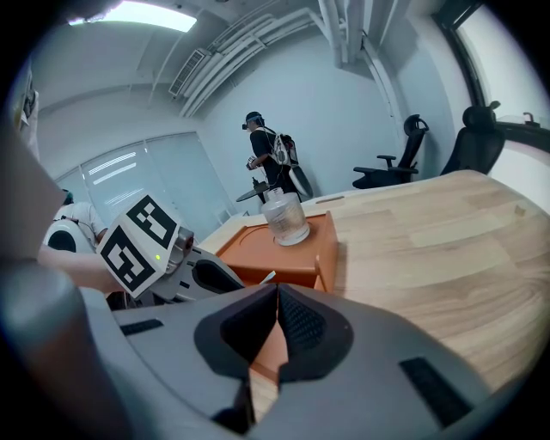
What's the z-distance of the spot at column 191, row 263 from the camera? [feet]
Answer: approx. 0.5 feet
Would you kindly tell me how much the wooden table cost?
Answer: Sorry, the photo can't tell me that.
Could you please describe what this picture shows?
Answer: A gripper's jaws are in the foreground at a wooden table, with furniture and people in a pale-walled room beyond.
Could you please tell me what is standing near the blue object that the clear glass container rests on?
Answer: The object under the clear glass container is actually orange-brown, not blue.
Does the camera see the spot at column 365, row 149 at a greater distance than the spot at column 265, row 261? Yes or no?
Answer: yes
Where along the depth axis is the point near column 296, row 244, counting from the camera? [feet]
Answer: approx. 0.7 feet
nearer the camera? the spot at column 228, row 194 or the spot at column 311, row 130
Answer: the spot at column 311, row 130
